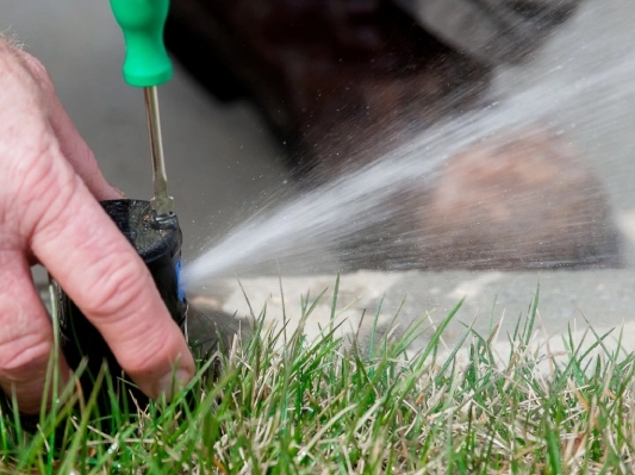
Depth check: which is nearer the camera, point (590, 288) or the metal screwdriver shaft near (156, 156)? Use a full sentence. Comparing how far point (590, 288) and the metal screwdriver shaft near (156, 156) are from the camera, the nearer is the metal screwdriver shaft near (156, 156).
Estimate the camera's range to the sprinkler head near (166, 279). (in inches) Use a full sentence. The distance between the lens and the sprinkler head near (166, 279) is 18.5in.
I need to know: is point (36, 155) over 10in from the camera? yes
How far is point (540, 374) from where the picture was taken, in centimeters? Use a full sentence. Looking through the camera, point (540, 374) is about 50.4cm away.
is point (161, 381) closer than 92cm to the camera yes
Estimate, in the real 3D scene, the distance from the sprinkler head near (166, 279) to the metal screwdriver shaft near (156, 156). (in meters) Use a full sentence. Measured point to point, the sprinkler head near (166, 279) and the metal screwdriver shaft near (156, 156) are 0.040m apart.
